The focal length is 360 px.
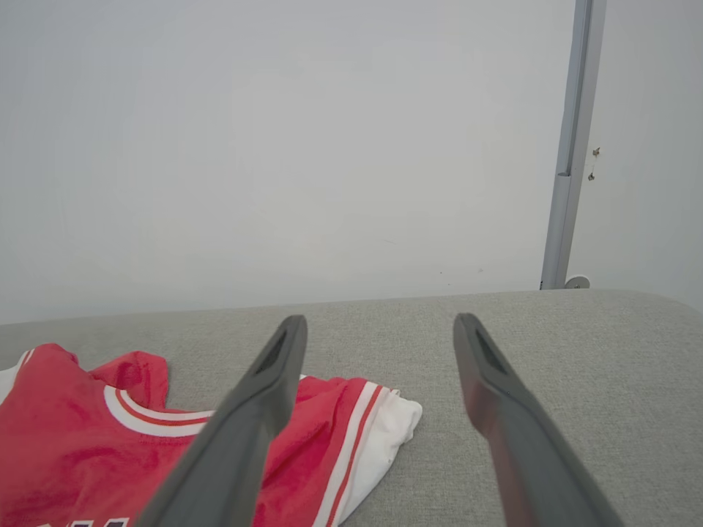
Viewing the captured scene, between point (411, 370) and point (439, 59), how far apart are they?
0.400m

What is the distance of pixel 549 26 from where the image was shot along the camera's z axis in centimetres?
44.7

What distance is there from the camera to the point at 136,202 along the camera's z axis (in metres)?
0.587

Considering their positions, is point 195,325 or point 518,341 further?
point 195,325

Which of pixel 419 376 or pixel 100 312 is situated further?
pixel 100 312

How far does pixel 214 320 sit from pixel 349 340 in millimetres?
190

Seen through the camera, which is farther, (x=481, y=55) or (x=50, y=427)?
(x=481, y=55)

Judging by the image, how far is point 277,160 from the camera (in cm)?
54.5

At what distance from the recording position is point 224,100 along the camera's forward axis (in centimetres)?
51.3

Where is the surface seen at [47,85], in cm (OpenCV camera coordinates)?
(-42.3, -24.9, 51.5)

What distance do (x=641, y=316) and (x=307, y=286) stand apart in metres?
0.469

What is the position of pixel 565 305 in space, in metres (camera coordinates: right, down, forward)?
(0.244, 0.048, 0.401)

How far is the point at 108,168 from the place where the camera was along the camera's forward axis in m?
0.564

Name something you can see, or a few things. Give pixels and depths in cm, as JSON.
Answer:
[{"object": "white wall", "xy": [270, 147], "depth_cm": 53.7}, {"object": "grey vertical strip", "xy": [567, 147], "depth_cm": 55.6}, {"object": "garment", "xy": [88, 439], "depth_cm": 23.2}]

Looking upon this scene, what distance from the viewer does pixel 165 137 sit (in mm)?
539

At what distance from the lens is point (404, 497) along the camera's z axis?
0.229 metres

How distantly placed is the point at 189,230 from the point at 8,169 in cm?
28.6

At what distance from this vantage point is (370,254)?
0.604 meters
